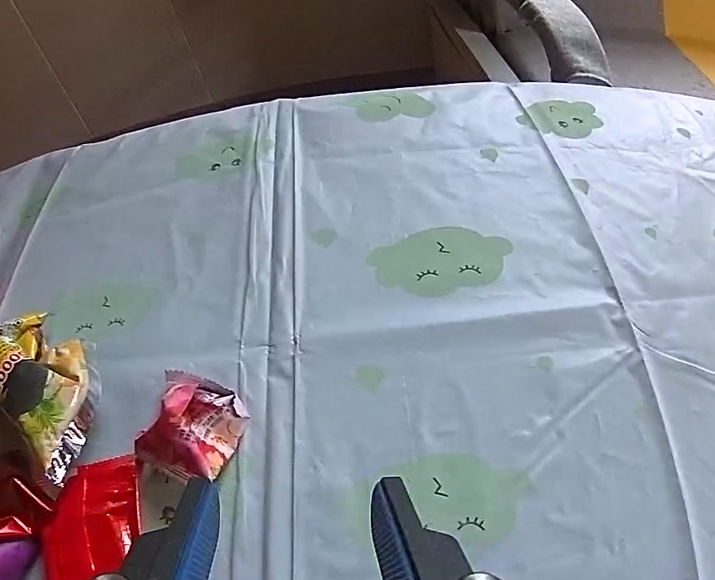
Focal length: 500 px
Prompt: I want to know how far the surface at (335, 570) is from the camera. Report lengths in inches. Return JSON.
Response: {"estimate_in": 6.5}

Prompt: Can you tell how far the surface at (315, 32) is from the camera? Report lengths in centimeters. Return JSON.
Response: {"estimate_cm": 113.0}

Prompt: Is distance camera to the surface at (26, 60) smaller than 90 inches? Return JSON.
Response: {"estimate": true}

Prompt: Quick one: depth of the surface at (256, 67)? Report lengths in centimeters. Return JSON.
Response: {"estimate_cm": 119.8}

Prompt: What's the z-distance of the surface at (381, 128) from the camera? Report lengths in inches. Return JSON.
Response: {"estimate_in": 12.7}

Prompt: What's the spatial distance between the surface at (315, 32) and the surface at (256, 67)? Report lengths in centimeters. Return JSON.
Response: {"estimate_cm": 18.4}

